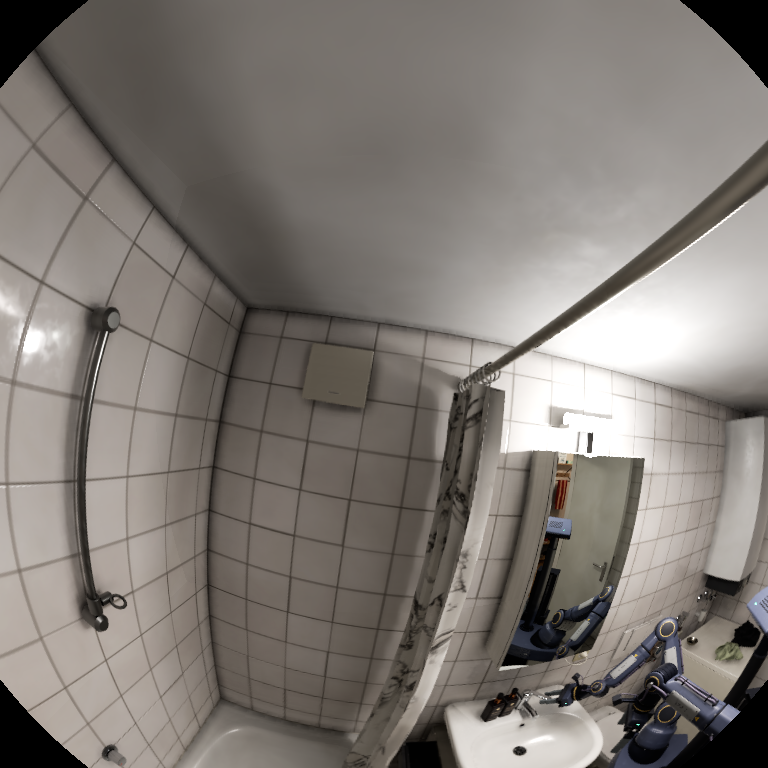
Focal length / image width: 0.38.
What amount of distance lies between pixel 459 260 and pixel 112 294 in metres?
0.669

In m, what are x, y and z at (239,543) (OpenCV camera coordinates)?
(-0.469, 0.517, 0.769)

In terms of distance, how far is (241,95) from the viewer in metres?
0.197

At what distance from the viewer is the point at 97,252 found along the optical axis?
28.7cm

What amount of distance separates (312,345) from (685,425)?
1.693 meters

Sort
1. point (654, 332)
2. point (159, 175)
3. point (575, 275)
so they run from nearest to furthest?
point (159, 175) → point (575, 275) → point (654, 332)

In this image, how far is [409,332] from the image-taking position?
2.955ft

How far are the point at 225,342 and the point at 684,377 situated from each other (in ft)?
5.687

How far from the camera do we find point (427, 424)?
0.850 meters

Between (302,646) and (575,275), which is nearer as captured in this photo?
(575,275)

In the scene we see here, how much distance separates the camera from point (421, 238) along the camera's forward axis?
0.476m

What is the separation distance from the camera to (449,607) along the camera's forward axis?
528 mm

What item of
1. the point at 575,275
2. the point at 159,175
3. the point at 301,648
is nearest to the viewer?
the point at 159,175

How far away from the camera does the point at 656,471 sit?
82.0cm

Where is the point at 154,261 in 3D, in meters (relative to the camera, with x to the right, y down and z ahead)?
(-0.481, -0.257, 0.441)

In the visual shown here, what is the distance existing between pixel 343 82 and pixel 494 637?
4.428 ft

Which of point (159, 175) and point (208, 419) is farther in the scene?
point (208, 419)

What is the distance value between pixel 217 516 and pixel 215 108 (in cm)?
103.0

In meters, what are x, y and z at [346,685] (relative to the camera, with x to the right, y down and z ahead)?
(-0.140, 1.123, 0.663)

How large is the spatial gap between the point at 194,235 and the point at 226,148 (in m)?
0.294

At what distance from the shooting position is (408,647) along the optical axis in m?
0.587

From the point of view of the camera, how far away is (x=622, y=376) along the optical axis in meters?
0.890
